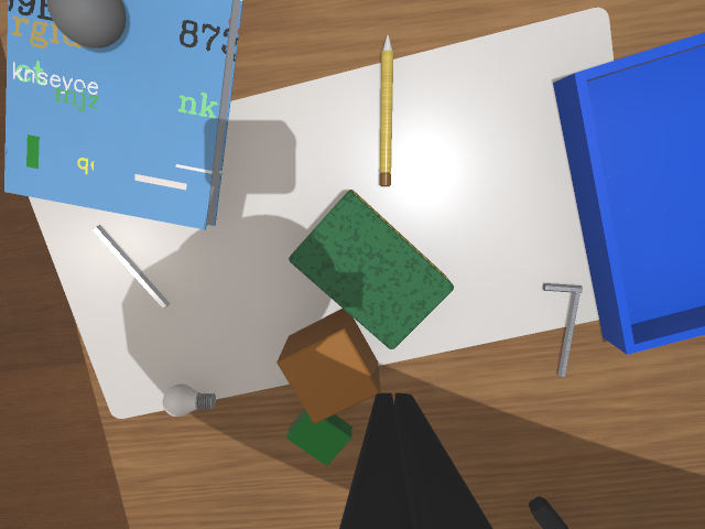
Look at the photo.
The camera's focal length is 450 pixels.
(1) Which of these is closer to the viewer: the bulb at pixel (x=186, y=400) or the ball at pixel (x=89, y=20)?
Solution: The ball
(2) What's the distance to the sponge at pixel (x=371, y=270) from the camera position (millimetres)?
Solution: 301 millimetres
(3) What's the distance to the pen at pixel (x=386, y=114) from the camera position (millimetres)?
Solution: 301 millimetres
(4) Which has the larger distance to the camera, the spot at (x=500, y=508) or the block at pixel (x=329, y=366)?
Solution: The spot at (x=500, y=508)
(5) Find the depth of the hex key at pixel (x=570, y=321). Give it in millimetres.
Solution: 332 millimetres
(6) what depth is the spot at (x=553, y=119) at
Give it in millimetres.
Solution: 307 millimetres
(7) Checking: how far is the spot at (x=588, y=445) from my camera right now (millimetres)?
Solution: 358 millimetres
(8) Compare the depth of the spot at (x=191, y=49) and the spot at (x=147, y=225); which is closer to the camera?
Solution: The spot at (x=191, y=49)
